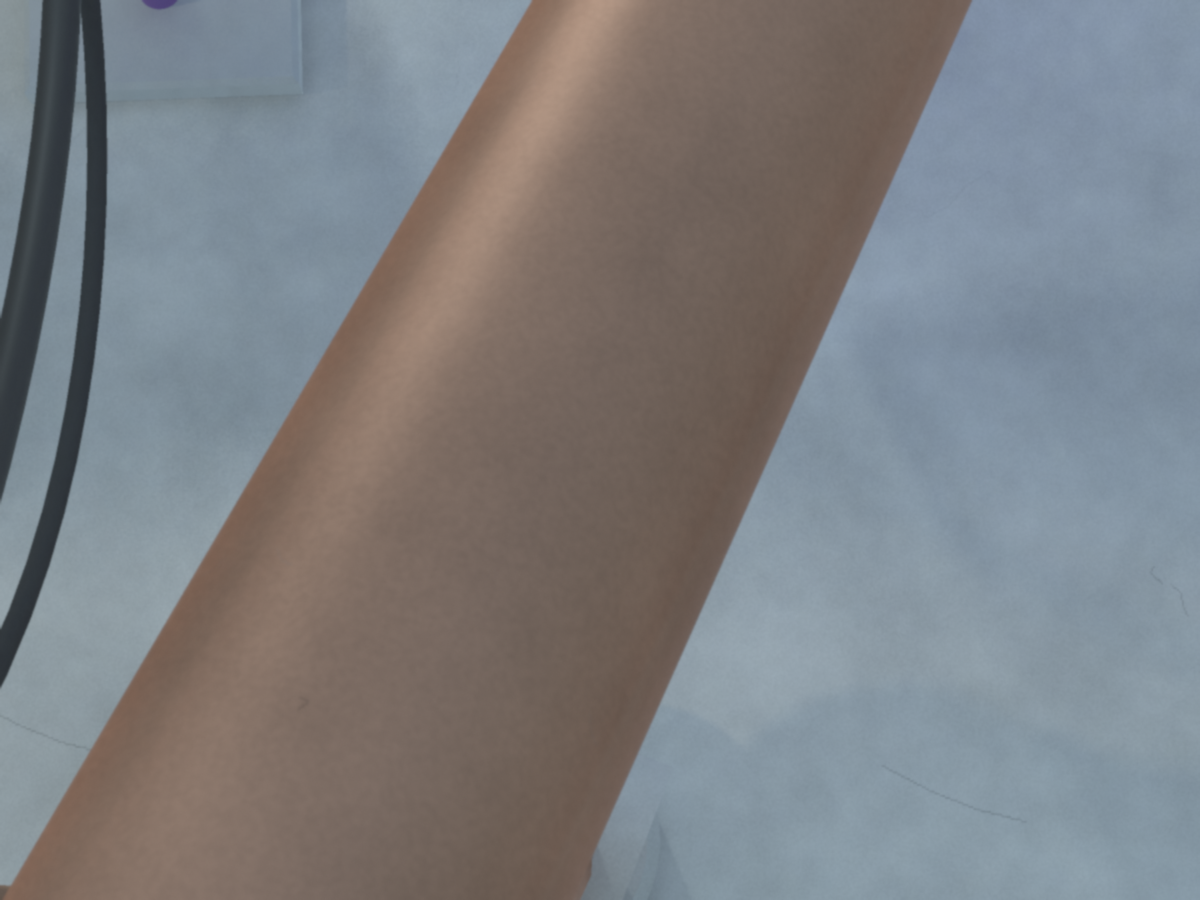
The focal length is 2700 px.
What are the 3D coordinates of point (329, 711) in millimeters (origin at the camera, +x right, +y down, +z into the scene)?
(-25, 24, 247)

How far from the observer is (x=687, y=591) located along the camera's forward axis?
0.280m

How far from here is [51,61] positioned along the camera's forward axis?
701 millimetres

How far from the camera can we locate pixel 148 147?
2.941 feet

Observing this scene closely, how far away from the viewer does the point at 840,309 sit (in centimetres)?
88.7

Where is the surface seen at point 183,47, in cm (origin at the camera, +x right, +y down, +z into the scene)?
(-13.7, -13.2, 88.7)

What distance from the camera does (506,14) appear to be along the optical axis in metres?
0.905

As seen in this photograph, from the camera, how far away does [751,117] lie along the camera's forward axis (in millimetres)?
298

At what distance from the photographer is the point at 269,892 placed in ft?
0.776

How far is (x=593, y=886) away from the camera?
0.716 meters

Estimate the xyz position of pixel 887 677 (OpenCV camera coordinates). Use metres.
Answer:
(0.092, 0.073, 0.865)

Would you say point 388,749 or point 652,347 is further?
point 652,347

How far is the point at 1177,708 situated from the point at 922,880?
9.9cm

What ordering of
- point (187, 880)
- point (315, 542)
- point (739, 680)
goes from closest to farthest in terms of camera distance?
point (187, 880)
point (315, 542)
point (739, 680)

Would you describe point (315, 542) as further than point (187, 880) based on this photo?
Yes

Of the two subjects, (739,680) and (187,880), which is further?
(739,680)

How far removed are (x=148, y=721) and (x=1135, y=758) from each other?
0.649m

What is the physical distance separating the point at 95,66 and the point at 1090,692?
14.47 inches

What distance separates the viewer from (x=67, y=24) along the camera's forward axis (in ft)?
2.322

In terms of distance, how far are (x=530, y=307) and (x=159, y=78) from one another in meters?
0.633

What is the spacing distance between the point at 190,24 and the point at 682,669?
26.6 cm

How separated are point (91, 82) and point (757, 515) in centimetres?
25.8

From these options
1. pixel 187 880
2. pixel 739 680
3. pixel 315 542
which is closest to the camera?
pixel 187 880
